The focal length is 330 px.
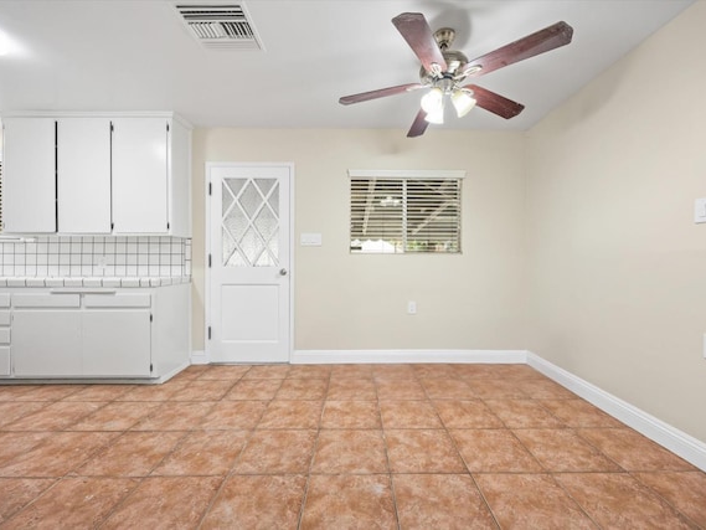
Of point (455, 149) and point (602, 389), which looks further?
point (455, 149)

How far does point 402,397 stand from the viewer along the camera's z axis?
251 cm

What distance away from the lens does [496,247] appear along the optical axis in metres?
3.38

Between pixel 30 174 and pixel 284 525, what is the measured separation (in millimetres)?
3691

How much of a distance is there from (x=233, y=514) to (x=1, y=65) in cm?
323

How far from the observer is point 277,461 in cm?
170

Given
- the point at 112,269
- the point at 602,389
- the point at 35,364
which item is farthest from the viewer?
the point at 112,269

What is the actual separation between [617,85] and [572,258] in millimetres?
1250

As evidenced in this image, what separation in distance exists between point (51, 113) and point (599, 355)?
16.4 feet

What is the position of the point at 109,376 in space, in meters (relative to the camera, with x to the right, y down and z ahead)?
(-2.05, 0.94, 2.82)

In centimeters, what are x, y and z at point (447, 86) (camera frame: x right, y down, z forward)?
(55, -104, 188)

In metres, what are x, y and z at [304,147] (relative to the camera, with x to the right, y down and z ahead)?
(-0.49, -1.22, 3.38)

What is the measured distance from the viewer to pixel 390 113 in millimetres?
2966

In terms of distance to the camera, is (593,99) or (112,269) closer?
(593,99)

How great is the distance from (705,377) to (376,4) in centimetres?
254

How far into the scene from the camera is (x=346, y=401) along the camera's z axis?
245cm

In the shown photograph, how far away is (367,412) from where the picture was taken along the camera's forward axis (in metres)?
2.26

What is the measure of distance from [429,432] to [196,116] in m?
3.31

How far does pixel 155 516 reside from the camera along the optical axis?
135 cm

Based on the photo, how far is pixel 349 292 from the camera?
339 cm

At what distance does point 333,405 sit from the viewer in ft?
7.81

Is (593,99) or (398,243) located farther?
(398,243)

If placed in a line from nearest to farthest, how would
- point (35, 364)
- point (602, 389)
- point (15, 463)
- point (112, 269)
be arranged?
point (15, 463)
point (602, 389)
point (35, 364)
point (112, 269)
